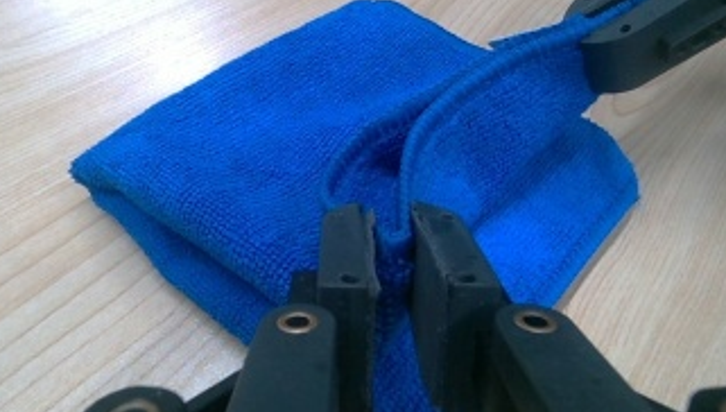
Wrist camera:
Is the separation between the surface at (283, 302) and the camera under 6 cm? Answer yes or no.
no
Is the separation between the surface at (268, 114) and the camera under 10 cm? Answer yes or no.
no
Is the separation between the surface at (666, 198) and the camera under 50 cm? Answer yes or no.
yes
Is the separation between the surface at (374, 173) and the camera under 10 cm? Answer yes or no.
no
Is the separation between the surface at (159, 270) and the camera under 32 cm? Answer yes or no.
yes
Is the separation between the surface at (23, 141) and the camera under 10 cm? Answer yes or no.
no
